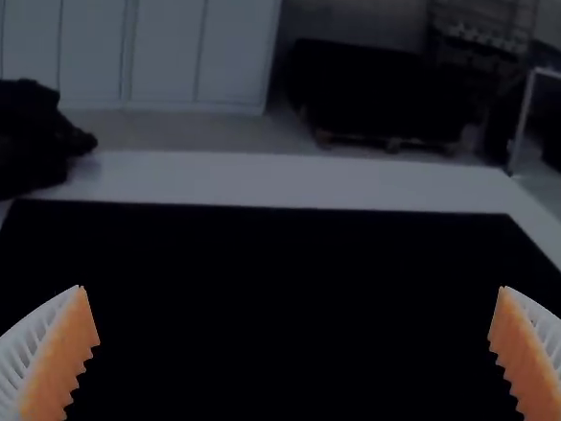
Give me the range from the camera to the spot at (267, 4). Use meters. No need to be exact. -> The spot at (267, 4) sits about 3.35 m away.
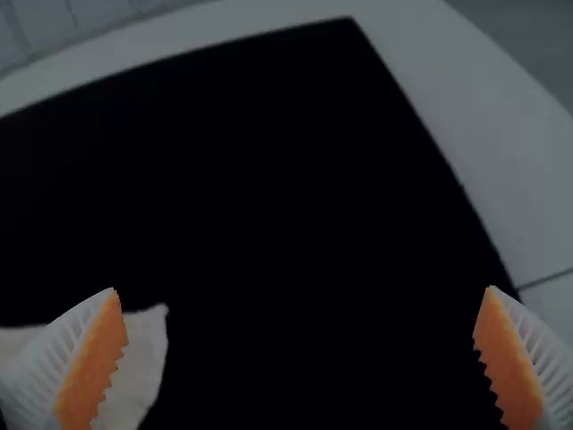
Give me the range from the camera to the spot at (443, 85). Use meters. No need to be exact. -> The spot at (443, 85) sits about 0.55 m away.
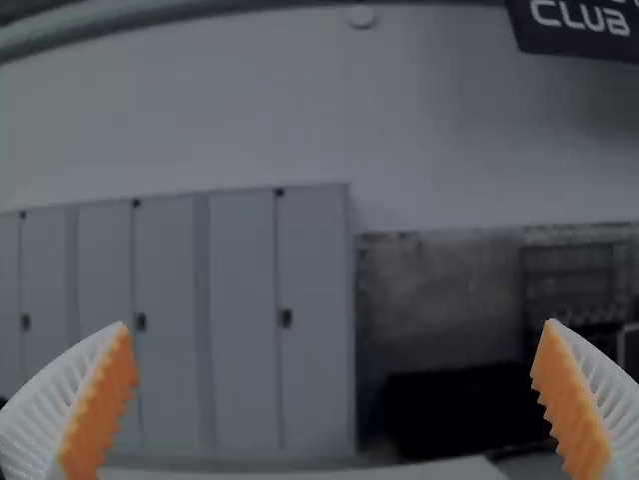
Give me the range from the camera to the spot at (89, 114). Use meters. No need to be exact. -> The spot at (89, 114) sits about 4.11 m away.
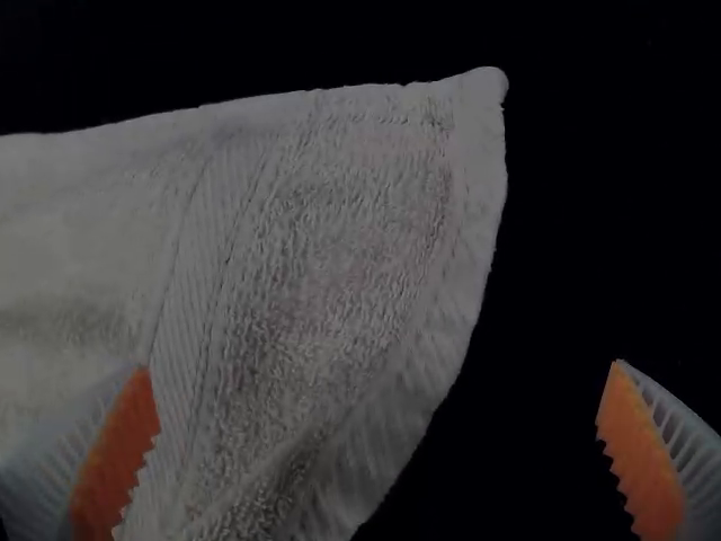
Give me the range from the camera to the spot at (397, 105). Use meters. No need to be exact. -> The spot at (397, 105) sits about 0.17 m away.
